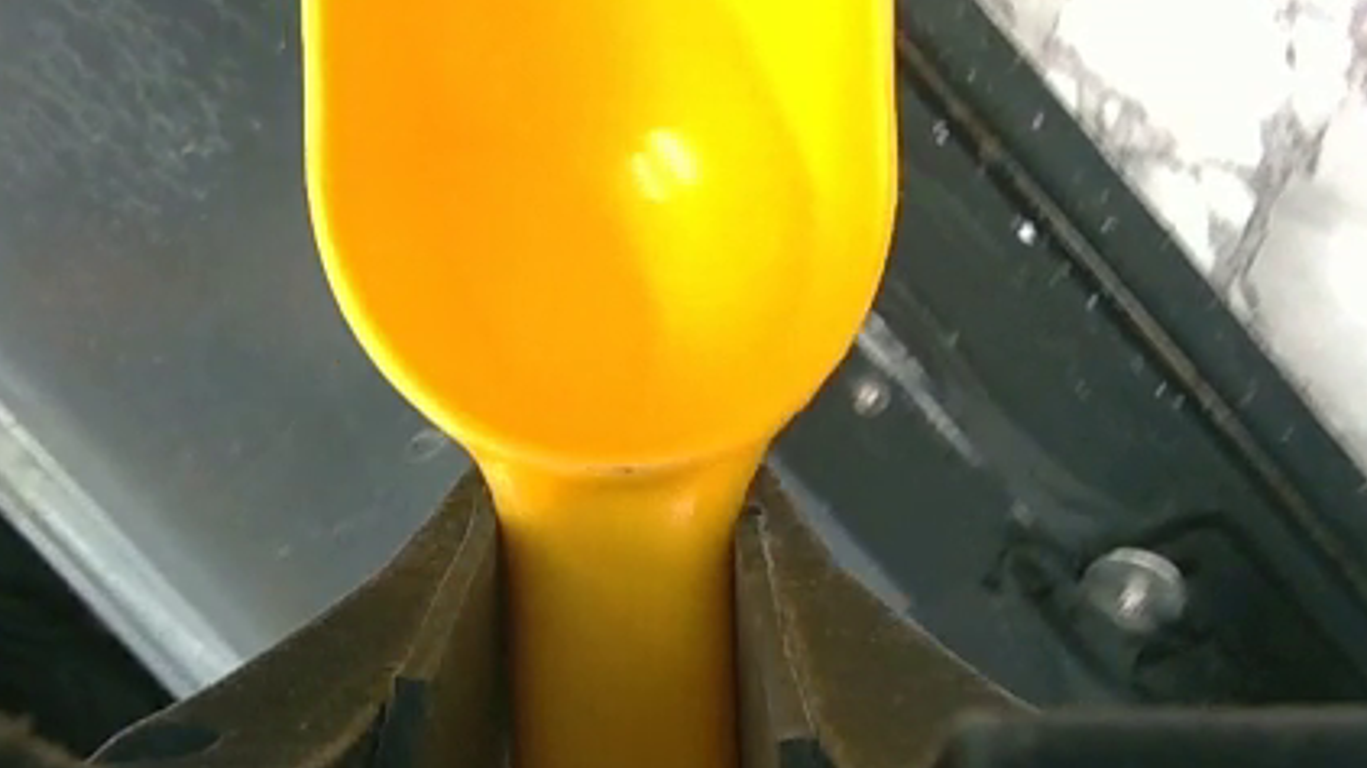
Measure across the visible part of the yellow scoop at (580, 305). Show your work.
Real span ≈ 5.2 cm
Opposite edges: (347, 311), (869, 299)
Span in pixels = √((869 - 347)² + (311 - 299)²) = 522 px
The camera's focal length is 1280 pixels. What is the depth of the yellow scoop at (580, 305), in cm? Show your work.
Depth = focal length × real span / span in pixels = 1280 × 5.2 / 522 = 12.8 cm
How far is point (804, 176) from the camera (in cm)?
13.3
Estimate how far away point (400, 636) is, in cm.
9.2
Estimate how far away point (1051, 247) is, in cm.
34.6
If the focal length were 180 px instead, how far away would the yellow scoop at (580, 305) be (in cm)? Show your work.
Depth = focal length × real span / span in pixels = 180 × 5.2 / 522 = 1.8 cm
